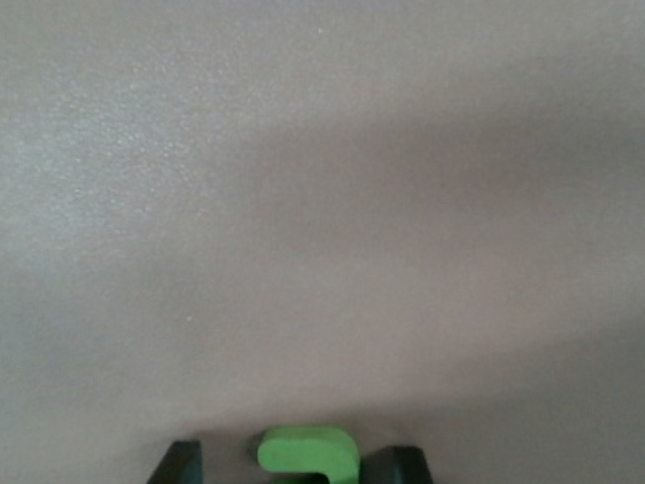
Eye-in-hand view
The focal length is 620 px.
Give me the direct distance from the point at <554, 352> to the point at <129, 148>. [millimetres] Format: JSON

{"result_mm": 112}

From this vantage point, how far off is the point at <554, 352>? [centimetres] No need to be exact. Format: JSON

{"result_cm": 15}

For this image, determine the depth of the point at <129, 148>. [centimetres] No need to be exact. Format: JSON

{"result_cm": 15}

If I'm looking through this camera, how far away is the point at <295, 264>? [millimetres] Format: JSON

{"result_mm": 150}

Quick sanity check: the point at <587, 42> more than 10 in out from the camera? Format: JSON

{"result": false}

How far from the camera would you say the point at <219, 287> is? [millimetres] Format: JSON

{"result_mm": 153}

